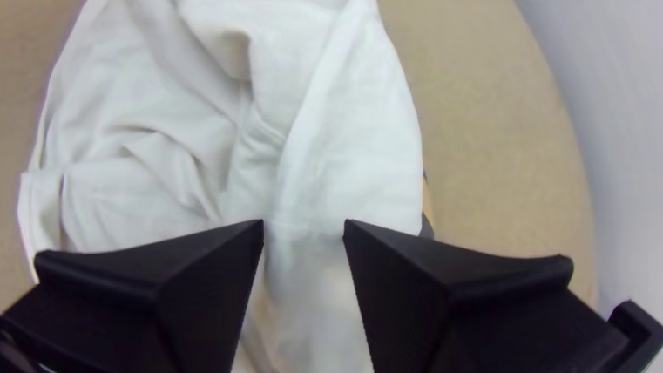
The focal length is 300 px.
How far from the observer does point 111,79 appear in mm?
134

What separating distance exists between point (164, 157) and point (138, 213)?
3.2 cm

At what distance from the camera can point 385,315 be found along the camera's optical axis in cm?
7.4

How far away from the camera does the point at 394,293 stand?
0.068m

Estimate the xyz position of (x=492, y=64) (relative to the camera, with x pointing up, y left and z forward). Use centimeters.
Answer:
(12.0, -17.1, 26.1)

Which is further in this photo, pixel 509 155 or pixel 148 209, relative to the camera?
pixel 509 155

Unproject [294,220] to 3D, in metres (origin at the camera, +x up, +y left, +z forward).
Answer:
(-0.013, 0.013, 0.110)

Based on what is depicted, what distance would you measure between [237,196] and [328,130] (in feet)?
0.149

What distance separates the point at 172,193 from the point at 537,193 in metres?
0.327

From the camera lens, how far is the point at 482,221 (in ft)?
0.764

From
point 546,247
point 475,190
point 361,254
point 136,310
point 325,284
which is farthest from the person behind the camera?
point 546,247

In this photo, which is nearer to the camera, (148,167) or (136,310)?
(136,310)

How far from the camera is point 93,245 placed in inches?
4.33

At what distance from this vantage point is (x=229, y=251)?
72 millimetres

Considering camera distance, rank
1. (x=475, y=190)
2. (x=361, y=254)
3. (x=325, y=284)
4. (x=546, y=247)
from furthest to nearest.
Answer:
1. (x=546, y=247)
2. (x=475, y=190)
3. (x=325, y=284)
4. (x=361, y=254)

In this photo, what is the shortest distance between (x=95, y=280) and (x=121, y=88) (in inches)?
6.04

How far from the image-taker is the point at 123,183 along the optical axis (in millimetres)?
120

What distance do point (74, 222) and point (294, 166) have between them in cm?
11.2

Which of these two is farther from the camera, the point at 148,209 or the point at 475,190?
the point at 475,190

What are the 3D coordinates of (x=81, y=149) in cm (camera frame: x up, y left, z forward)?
(1.6, 13.8, 12.2)

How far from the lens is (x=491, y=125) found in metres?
0.248

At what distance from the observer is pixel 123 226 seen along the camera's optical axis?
122 millimetres

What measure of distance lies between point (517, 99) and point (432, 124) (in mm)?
138
